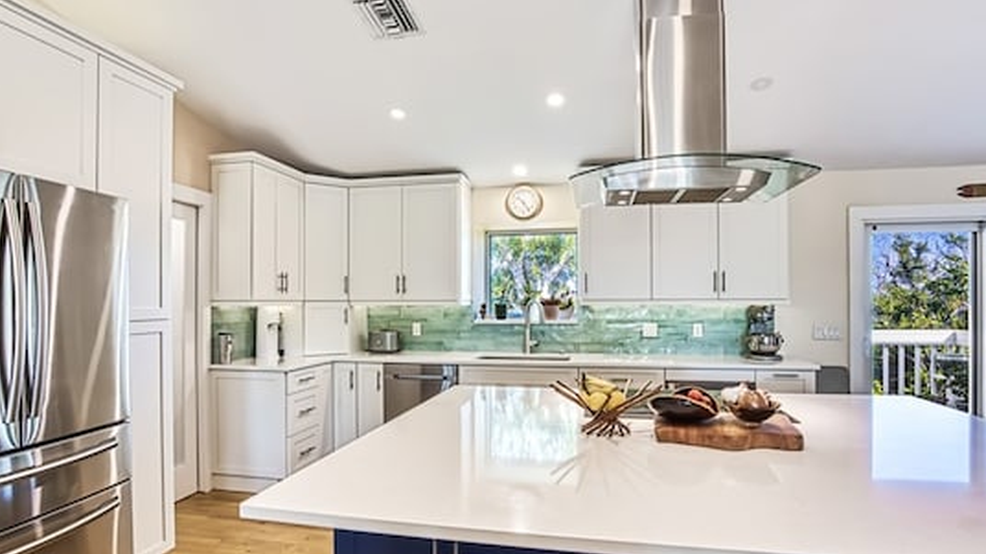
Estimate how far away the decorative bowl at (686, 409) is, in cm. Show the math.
Opposite edges: (650, 405), (716, 414)
Actual span: about 22.3 cm
Span in pixels = sqrt((716 - 650)^2 + (414 - 405)^2) = 67 px
Focal length: about 550 px
Distance = focal length * actual span / span in pixels = 550 * 22.3 / 67 = 183.1 cm
